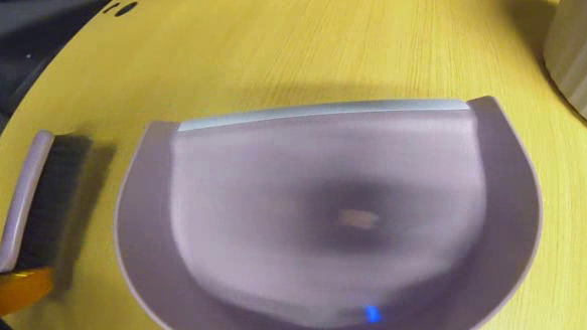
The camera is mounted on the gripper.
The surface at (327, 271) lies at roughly 160mm from the camera.
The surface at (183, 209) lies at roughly 184mm from the camera.
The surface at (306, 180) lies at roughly 181mm from the camera.
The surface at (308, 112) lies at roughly 179mm from the camera.
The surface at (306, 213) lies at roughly 176mm from the camera.
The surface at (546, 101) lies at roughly 220mm from the camera.
